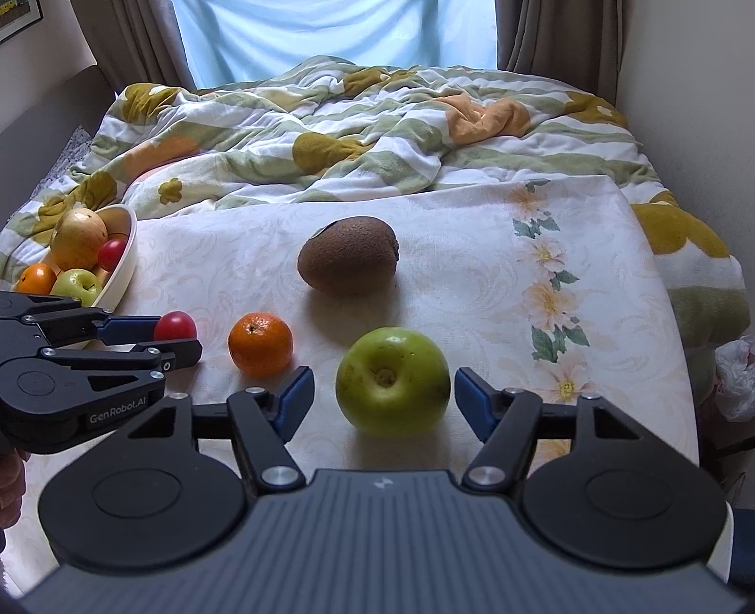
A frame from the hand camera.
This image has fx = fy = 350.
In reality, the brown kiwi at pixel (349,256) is 6.3 cm wide.
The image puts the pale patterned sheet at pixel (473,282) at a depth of 21.8 cm.
